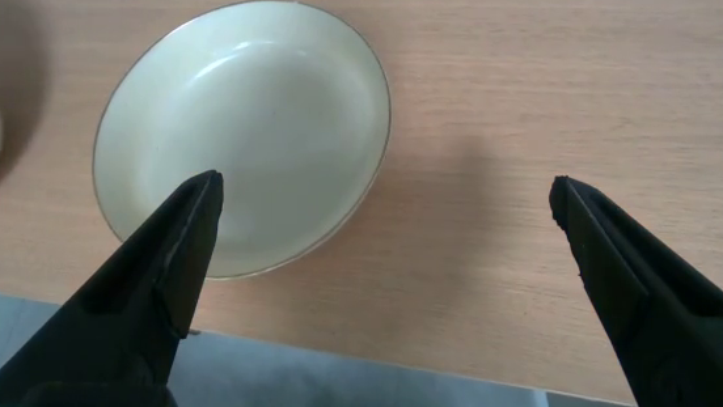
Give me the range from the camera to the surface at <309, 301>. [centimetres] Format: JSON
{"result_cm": 17.1}
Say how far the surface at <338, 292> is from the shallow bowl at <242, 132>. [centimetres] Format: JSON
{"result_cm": 8.9}
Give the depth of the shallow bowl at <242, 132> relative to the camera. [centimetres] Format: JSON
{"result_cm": 20.0}
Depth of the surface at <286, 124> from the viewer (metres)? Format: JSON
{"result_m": 0.199}
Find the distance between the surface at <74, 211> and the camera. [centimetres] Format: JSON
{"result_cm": 21.2}
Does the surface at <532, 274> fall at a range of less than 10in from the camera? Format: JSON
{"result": true}
